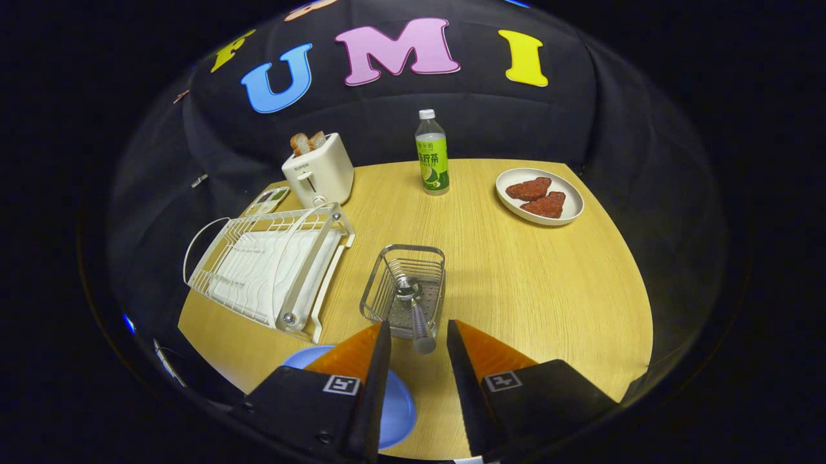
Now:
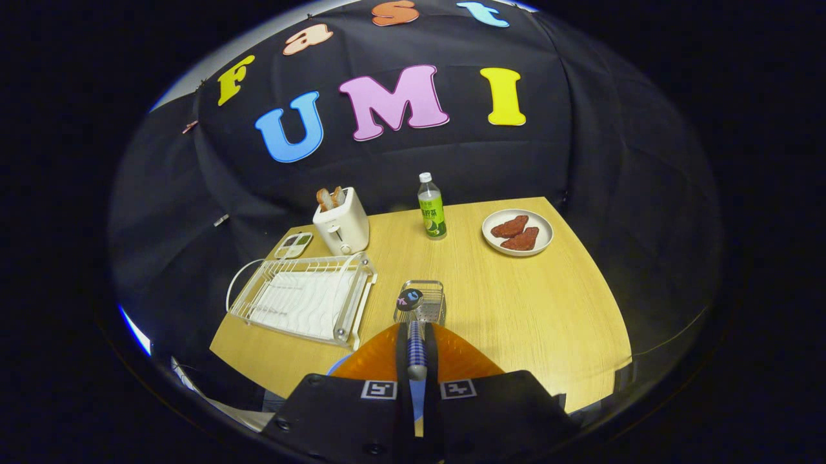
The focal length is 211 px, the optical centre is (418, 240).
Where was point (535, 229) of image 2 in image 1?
[561, 195]
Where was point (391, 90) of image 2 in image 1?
[394, 38]
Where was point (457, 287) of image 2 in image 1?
[461, 257]
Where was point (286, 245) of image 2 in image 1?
[260, 202]
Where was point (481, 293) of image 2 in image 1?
[494, 269]
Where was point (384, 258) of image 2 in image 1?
[367, 215]
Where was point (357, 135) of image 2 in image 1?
[350, 80]
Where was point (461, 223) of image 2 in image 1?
[468, 179]
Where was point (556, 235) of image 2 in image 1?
[586, 206]
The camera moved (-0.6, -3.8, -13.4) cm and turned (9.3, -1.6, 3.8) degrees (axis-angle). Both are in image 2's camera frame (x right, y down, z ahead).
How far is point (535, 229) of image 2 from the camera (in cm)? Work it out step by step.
Match in image 1: (561, 195)
Lens distortion: too large to triangulate
Estimated depth ≈ 51.9 cm
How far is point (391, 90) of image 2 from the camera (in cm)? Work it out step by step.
Match in image 1: (394, 38)
Lens distortion: too large to triangulate
Estimated depth ≈ 54.2 cm
